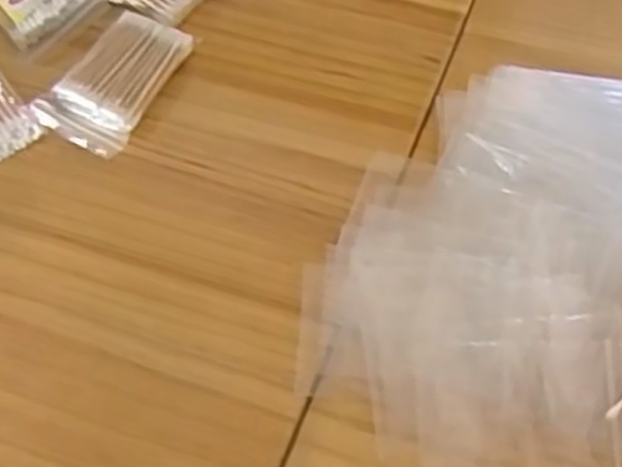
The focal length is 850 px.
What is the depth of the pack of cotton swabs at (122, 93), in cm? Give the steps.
Edges: (154, 20), (68, 142)
Physical span ~ 8.9 cm
Span in pixels = sqrt((154 - 68)**2 + (142 - 20)**2) = 149 px
Depth = focal length * physical span / span in pixels = 850 * 8.9 / 149 = 50.8 cm
